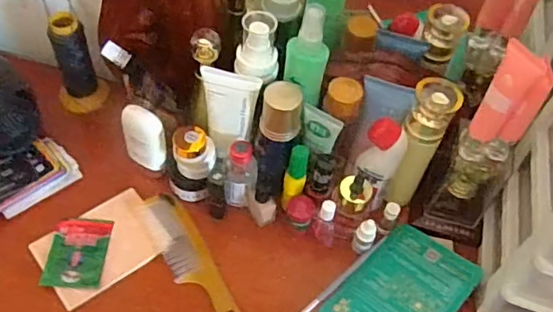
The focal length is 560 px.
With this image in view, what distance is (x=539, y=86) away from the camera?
455 millimetres

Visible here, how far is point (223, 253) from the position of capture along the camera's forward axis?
1.992 feet

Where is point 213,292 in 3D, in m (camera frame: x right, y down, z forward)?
(-0.063, 0.138, 0.563)

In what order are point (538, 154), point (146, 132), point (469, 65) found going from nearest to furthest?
point (538, 154)
point (146, 132)
point (469, 65)

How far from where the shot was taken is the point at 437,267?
0.578 metres

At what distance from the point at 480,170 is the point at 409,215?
11.6 cm

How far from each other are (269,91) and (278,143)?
2.61 inches

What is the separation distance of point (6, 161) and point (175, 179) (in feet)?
0.605

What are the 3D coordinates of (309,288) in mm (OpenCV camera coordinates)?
(35, 140, 589)

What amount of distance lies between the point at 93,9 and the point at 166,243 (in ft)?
0.897

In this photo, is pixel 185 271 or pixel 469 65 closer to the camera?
pixel 185 271

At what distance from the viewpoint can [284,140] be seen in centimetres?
56.1

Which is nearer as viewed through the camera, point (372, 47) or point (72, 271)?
point (72, 271)

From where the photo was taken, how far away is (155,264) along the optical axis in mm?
570

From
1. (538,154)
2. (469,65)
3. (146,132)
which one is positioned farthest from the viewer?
(469,65)

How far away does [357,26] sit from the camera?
24.51 inches

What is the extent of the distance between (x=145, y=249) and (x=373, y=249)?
0.242 meters

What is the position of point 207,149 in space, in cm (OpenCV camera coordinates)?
(-7.1, -0.7, 57.6)

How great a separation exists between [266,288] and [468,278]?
206 mm

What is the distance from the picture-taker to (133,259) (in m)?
0.571

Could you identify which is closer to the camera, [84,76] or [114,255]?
[114,255]

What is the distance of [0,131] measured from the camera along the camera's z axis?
0.599 m

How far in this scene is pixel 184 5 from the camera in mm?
560
